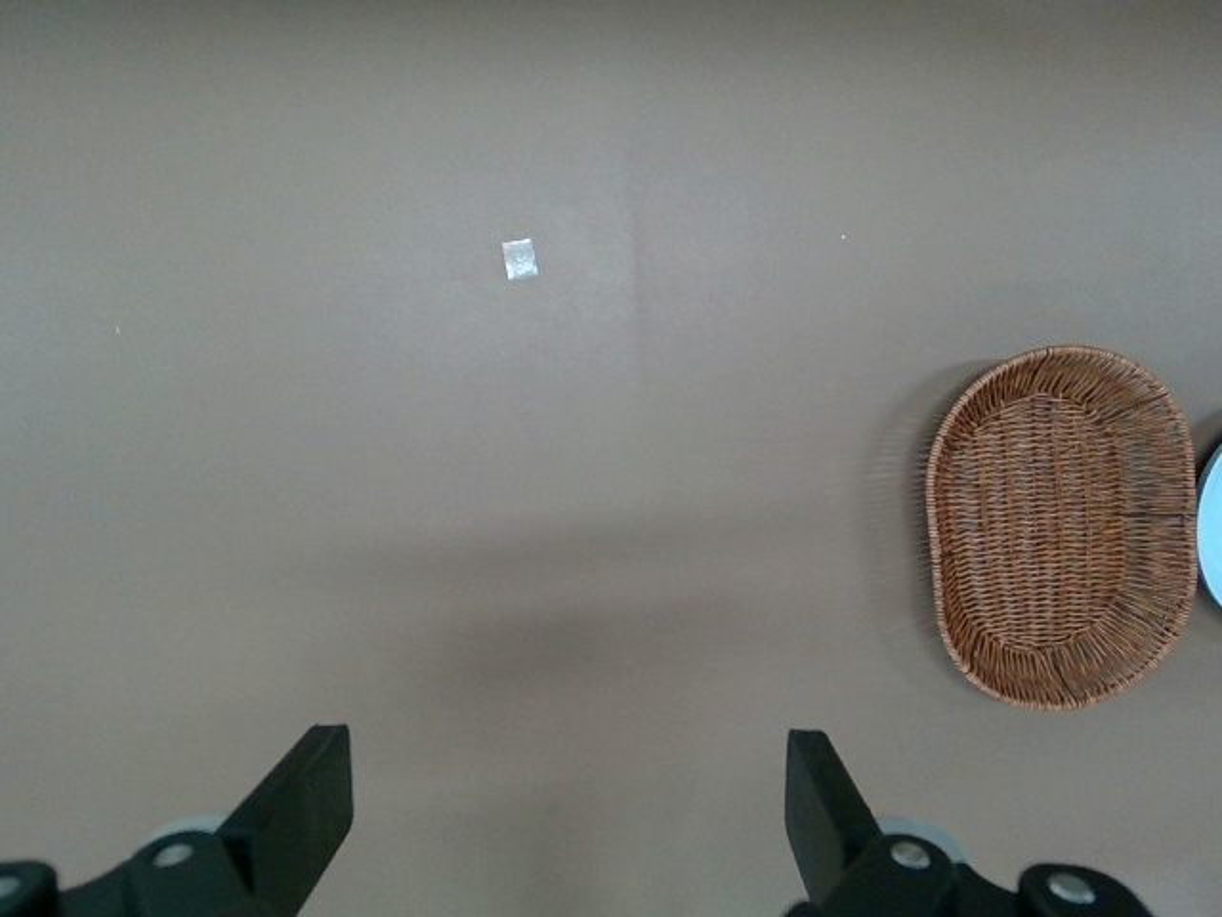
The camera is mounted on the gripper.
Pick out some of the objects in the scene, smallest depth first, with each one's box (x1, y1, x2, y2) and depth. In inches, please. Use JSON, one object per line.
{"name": "small silver square", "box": [502, 239, 538, 281], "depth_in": 23.0}
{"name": "brown wicker basket", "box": [926, 346, 1195, 709], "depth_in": 24.6}

